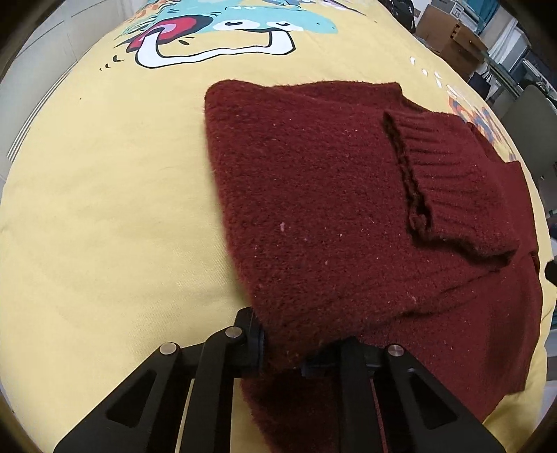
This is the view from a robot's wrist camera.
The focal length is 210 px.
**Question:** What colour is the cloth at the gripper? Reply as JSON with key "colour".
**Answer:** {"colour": "dark red"}

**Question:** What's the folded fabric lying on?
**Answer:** It's lying on a yellow sheet with cartoon prints.

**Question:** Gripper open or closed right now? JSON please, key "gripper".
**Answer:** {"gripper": "closed"}

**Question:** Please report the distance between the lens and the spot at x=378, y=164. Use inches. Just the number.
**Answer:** 5

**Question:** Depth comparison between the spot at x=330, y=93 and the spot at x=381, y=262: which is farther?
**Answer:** spot at x=330, y=93

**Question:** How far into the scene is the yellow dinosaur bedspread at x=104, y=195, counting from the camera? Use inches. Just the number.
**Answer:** 4

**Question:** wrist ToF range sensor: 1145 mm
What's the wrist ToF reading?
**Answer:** 1145 mm

